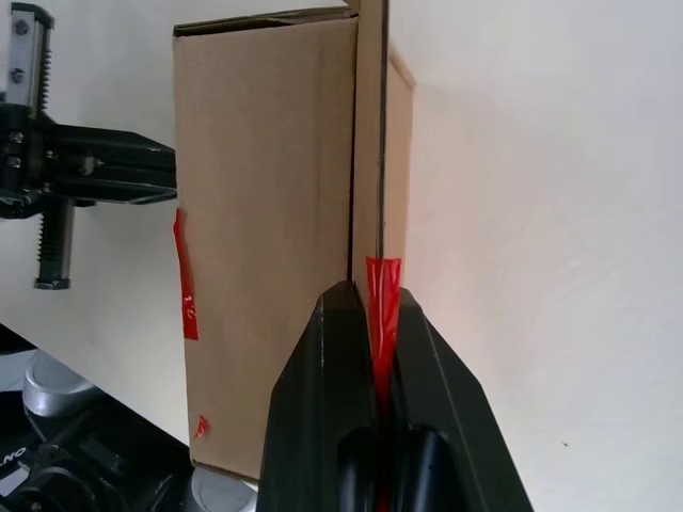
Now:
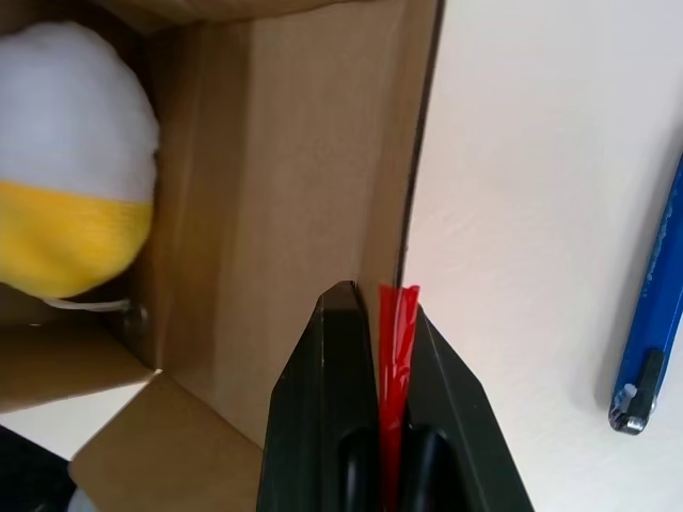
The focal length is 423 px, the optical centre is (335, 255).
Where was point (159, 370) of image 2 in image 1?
hidden
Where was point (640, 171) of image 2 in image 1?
out of view
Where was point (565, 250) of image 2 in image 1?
out of view
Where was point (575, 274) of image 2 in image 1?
out of view
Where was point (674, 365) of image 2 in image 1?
out of view
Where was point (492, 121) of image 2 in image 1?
[626, 137]
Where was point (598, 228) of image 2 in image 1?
out of view
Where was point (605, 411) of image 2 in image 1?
out of view
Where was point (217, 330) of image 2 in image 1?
hidden
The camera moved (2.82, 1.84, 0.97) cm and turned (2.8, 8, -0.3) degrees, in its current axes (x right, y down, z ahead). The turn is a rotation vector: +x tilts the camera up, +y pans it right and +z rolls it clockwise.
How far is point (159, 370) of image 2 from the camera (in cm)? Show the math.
Same point in image 1: hidden, so can't triangulate
Depth by eye ≈ 18.2 cm
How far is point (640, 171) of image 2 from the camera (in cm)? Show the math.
Same point in image 1: out of view, so can't triangulate
Depth by eye ≈ 17.0 cm
